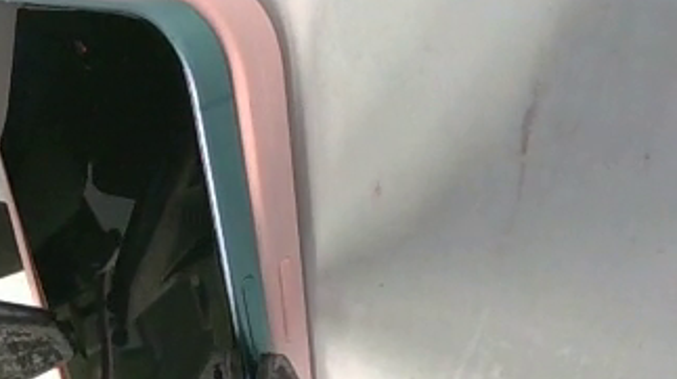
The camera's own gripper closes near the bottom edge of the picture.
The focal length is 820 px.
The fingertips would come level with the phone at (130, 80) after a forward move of 3cm.
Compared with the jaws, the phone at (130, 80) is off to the left.
